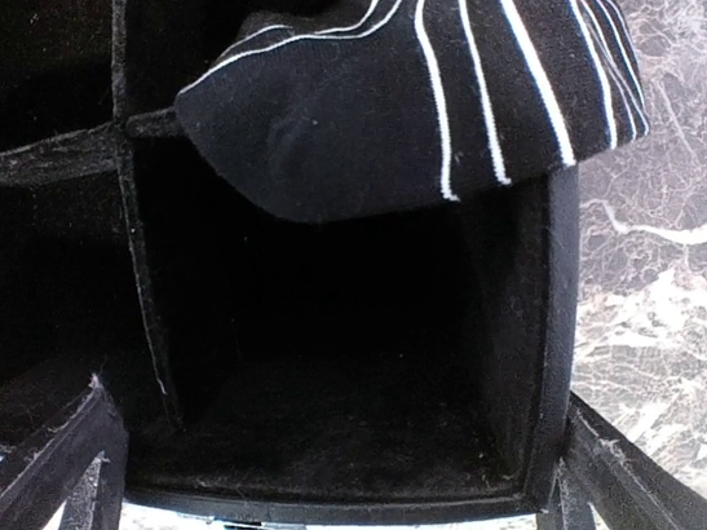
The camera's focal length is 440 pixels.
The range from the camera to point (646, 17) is 12.3 cm.
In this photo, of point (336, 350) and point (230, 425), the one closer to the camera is point (230, 425).
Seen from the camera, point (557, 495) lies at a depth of 7.1 cm.
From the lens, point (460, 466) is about 8.4 cm away.
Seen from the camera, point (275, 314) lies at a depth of 14.1 cm.
